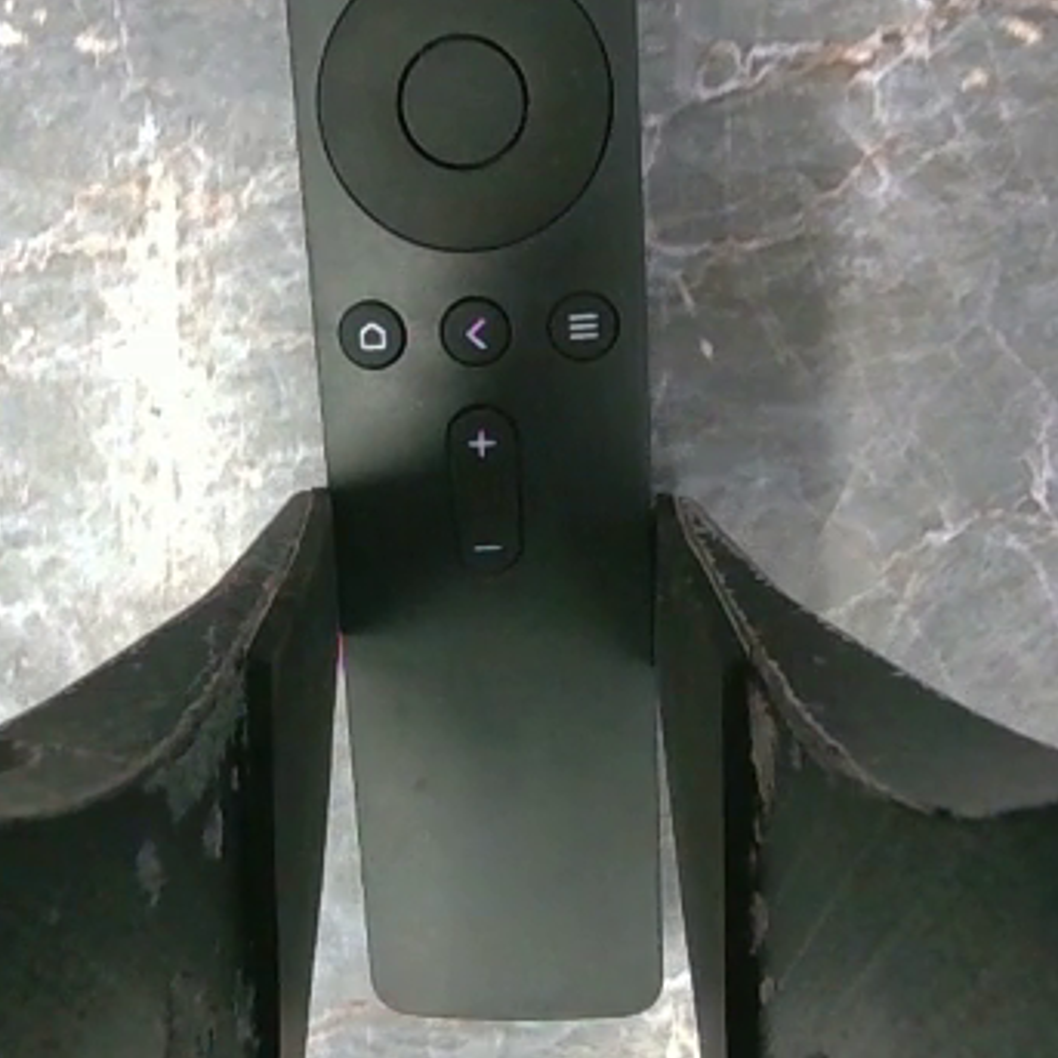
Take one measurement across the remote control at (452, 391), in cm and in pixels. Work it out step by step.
Physical size ≈ 3.7 cm
Edges: (323, 396), (646, 386)
Size in pixels = √((646 - 323)² + (396 - 386)²) = 323 px
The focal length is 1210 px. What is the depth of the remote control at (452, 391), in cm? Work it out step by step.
Depth = focal length · physical size / size in pixels = 1210 · 3.7 / 323 = 13.9 cm
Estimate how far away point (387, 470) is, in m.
0.139
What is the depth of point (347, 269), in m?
0.135
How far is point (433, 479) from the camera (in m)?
0.139
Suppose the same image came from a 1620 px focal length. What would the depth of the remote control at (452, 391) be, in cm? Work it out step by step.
Depth = focal length · physical size / size in pixels = 1620 · 3.7 / 323 = 18.6 cm
